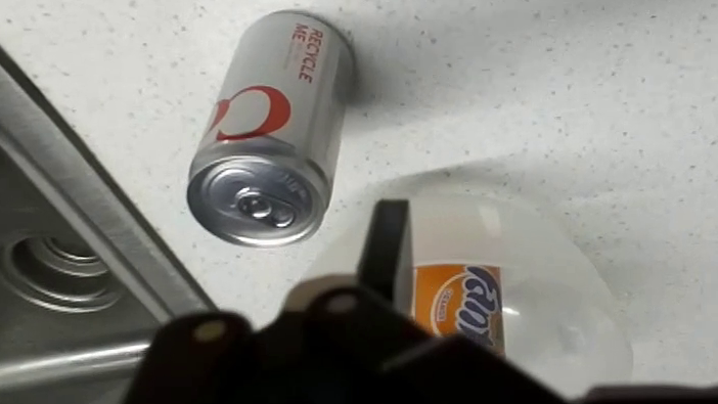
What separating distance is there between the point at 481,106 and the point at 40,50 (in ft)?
0.733

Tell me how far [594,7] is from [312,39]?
135mm

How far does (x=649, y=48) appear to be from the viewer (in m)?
0.354

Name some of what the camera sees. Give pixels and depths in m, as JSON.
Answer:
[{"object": "orange can", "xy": [458, 304], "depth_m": 0.426}]

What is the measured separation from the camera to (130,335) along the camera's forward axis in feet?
2.555

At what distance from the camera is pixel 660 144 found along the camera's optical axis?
15.69 inches

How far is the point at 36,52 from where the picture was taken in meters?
0.397

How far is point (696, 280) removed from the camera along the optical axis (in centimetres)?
48.0

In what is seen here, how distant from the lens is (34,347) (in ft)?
2.664

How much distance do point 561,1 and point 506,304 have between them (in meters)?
0.226

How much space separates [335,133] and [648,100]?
0.560ft

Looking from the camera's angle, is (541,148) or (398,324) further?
(541,148)

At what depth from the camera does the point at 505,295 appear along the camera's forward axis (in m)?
0.494

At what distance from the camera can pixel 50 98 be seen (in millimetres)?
419

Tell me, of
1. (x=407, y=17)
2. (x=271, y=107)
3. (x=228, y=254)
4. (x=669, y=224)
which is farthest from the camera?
(x=228, y=254)

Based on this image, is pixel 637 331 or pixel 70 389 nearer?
pixel 637 331

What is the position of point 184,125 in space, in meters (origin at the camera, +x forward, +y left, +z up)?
(0.422, 0.093, 0.042)

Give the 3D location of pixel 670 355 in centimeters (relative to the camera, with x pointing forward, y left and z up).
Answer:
(54.3, -23.3, -11.6)
